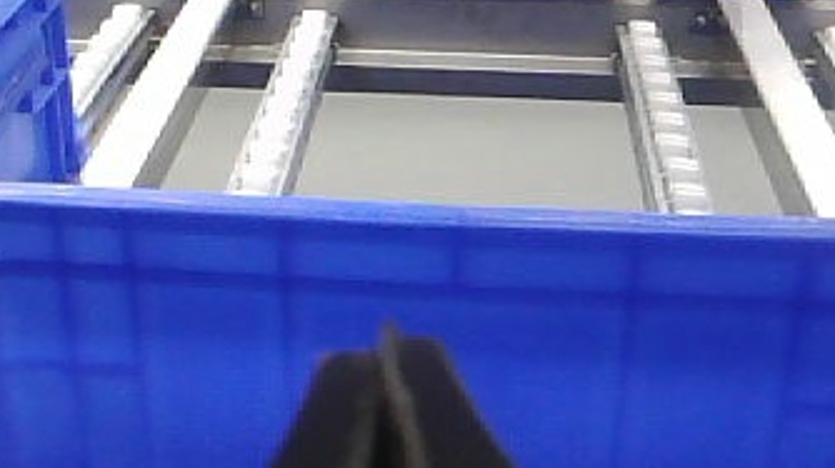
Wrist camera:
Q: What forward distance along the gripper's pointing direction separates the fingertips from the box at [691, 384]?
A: 12.6 inches
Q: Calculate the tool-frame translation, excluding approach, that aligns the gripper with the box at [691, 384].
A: 5.1 inches right and 8.1 inches down
